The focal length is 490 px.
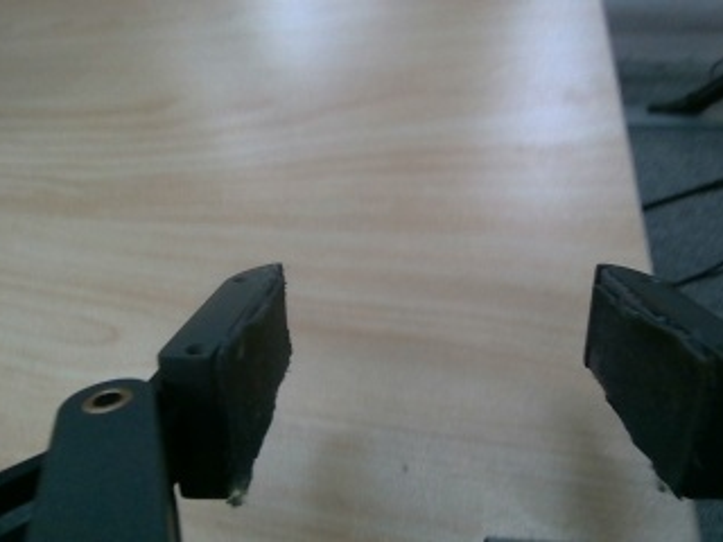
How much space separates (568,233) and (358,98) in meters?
0.12

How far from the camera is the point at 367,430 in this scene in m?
0.12

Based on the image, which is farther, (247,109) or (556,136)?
(247,109)

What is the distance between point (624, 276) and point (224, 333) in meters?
0.07

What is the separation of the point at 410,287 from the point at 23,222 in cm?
15.4

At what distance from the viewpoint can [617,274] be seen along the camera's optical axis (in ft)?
0.29

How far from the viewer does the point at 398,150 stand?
0.19 m

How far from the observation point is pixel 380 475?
109 mm

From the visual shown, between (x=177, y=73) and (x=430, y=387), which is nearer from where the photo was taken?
(x=430, y=387)

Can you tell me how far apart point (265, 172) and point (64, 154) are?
10.1 cm

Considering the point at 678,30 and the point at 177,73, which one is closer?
the point at 177,73

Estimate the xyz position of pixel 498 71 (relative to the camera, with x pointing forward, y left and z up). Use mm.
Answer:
(213, -61, 89)

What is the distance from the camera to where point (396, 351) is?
129mm

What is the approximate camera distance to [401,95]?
8.33 inches

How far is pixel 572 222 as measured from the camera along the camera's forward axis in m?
0.15

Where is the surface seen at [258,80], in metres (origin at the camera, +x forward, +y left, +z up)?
(0.243, 0.049, 0.093)

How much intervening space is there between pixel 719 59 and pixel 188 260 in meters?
1.62

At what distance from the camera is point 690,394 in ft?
0.21

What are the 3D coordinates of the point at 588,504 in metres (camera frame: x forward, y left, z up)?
(0.097, -0.047, -0.048)

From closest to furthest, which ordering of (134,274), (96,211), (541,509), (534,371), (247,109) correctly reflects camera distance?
(541,509) → (534,371) → (134,274) → (96,211) → (247,109)

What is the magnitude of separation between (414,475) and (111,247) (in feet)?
0.43

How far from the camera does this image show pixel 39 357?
14.9 centimetres

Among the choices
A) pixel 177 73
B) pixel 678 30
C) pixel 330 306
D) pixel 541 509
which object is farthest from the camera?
pixel 678 30
